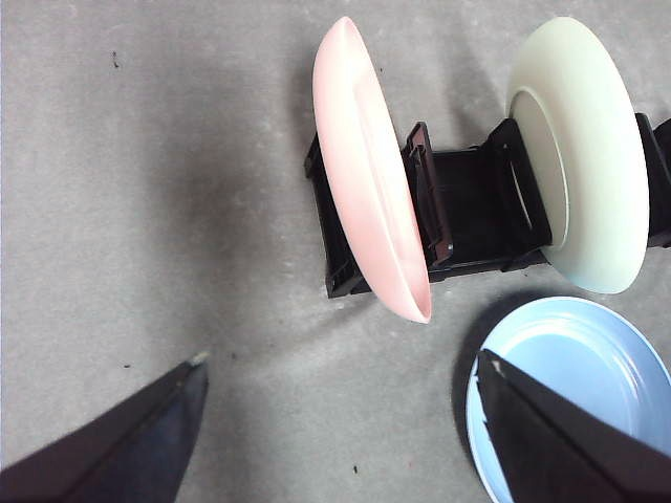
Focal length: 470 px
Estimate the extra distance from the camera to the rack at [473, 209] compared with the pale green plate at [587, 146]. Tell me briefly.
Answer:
Around 16.3cm deeper.
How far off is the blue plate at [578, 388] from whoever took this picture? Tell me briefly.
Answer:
Approximately 41.1cm.
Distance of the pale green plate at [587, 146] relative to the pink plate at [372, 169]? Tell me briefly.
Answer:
Best guess: 12.3cm.
